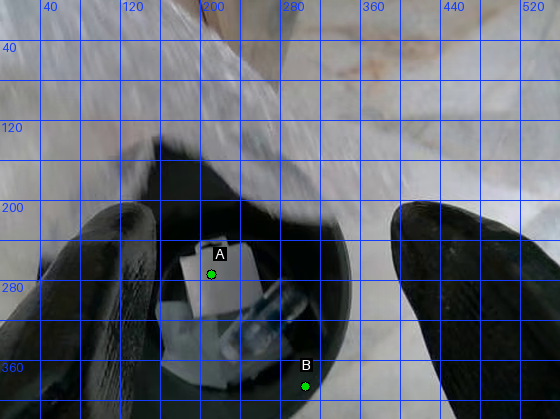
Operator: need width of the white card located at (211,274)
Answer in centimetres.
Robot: About 10.2 cm.
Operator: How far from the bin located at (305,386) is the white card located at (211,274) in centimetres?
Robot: 28.7 cm
